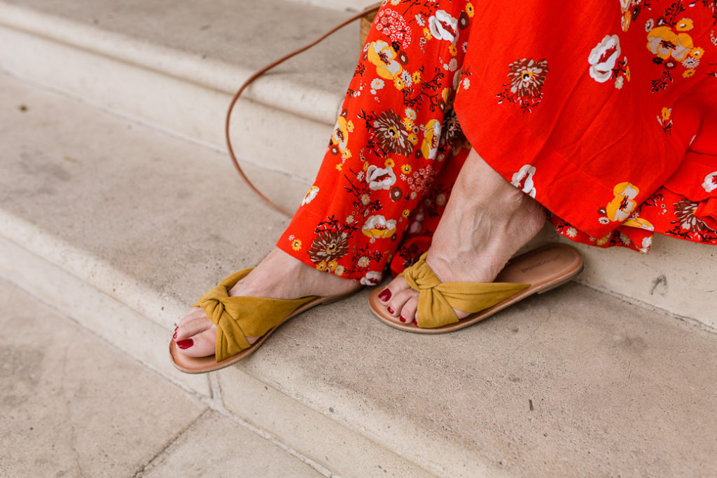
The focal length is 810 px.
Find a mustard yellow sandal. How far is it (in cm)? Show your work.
Position in the image: (480, 294)
Endpoints: (379, 317), (582, 261)
Size in the image = sqrt((582 - 379)**2 + (317 - 261)**2) = 211 px
Physical size ~ 22.7 cm
Depth = focal length * physical size / size in the image = 810 * 22.7 / 211 = 87.1 cm
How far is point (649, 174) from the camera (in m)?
0.781
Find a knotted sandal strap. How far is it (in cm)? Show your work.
Position in the image: (452, 296)
Endpoints: (407, 282), (527, 287)
Size in the image = sqrt((527 - 407)**2 + (287 - 282)**2) = 120 px
Physical size ~ 12.7 cm
Depth = focal length * physical size / size in the image = 810 * 12.7 / 120 = 85.7 cm
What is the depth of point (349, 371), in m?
0.822
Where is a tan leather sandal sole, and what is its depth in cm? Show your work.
Position in the image: (516, 271)
Endpoints: (388, 324), (580, 258)
Size in the image = sqrt((580 - 388)**2 + (324 - 258)**2) = 203 px
Physical size ~ 22.5 cm
Depth = focal length * physical size / size in the image = 810 * 22.5 / 203 = 89.8 cm
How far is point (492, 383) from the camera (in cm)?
80.5
